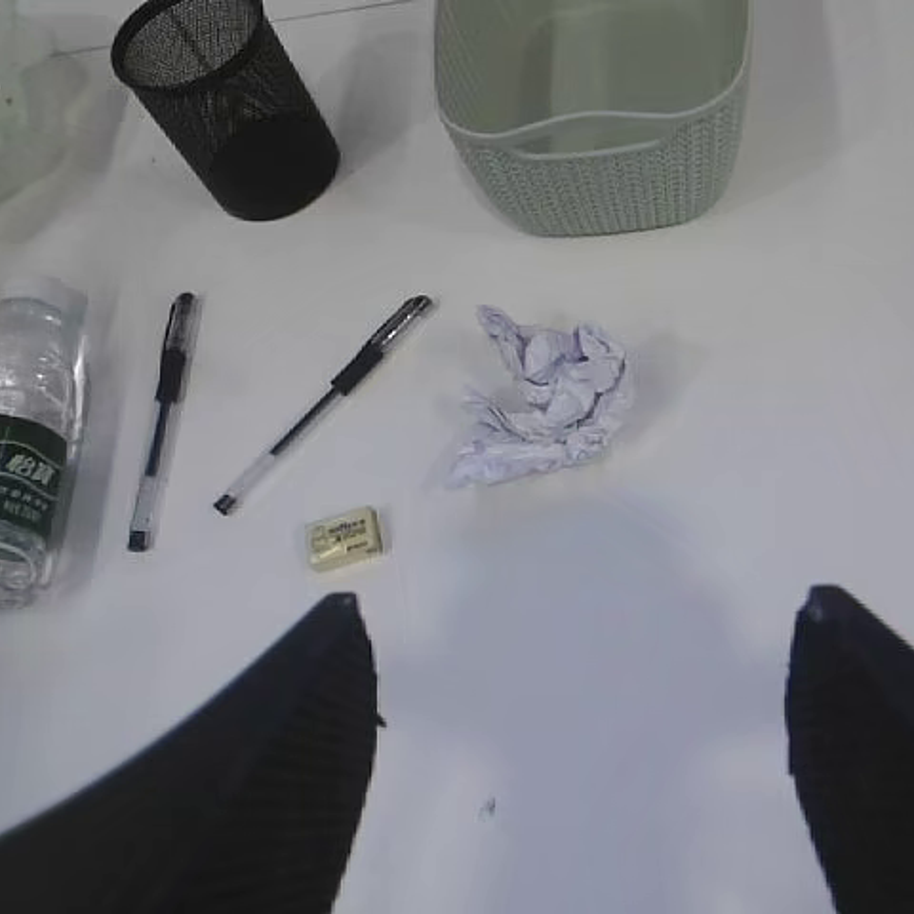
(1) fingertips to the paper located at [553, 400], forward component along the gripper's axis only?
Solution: About 0.298 m.
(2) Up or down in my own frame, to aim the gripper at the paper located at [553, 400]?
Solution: Down.
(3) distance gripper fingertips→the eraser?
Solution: About 0.333 m.
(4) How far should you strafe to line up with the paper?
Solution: 0.004 m to the left.
